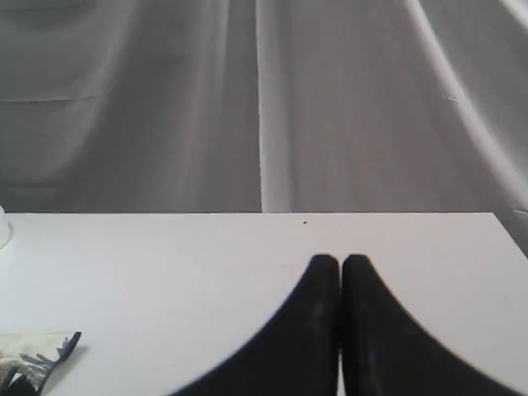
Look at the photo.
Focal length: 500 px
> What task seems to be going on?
Unclear; perhaps tabletop manipulation
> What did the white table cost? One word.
Unknown
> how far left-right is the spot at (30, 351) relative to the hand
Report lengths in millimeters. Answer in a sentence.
The left/right displacement of the spot at (30, 351) relative to the tool tip is 261 mm to the left.
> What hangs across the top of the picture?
A grey curtain or sheet
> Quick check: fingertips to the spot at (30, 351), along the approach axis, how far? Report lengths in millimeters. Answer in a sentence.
For the fingertips to be even with the spot at (30, 351), the arm must advance 250 mm.
